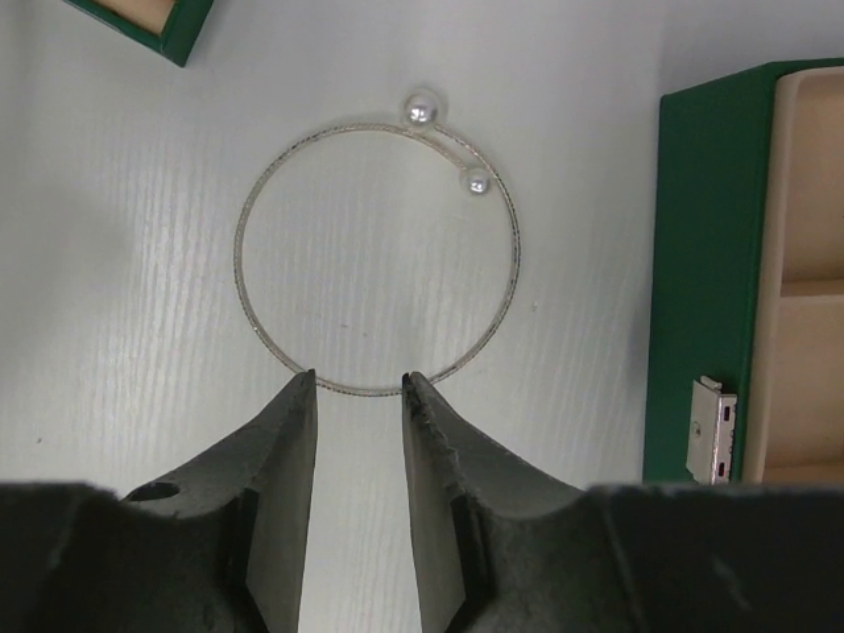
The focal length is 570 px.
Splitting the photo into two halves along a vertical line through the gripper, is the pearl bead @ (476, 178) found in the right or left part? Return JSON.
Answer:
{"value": "right"}
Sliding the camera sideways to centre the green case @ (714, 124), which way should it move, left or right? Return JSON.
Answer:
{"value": "right"}
